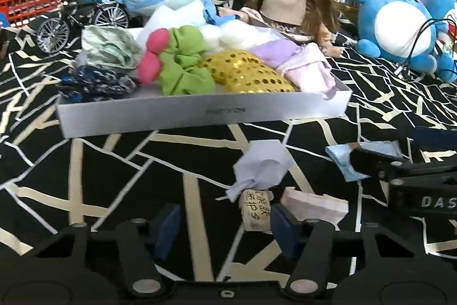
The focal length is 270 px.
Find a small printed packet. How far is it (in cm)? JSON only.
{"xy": [257, 210], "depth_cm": 17.2}
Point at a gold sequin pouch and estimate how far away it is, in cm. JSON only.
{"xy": [250, 73], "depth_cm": 27.5}
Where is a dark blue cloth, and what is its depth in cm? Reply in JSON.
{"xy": [95, 85], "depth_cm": 22.3}
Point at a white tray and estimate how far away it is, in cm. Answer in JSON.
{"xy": [203, 114], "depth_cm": 24.2}
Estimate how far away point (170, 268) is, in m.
0.144
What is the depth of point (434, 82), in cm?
49.0
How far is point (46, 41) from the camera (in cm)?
35.7
